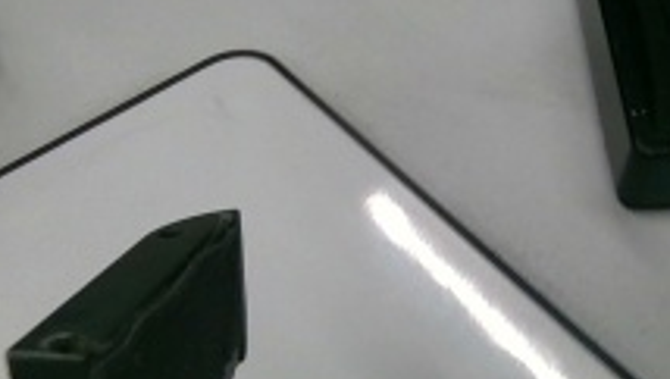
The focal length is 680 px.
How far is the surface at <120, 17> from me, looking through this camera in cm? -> 29.3 cm.
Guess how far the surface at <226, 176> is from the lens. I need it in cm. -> 22.4 cm.
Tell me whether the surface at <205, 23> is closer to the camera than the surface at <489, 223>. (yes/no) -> No.
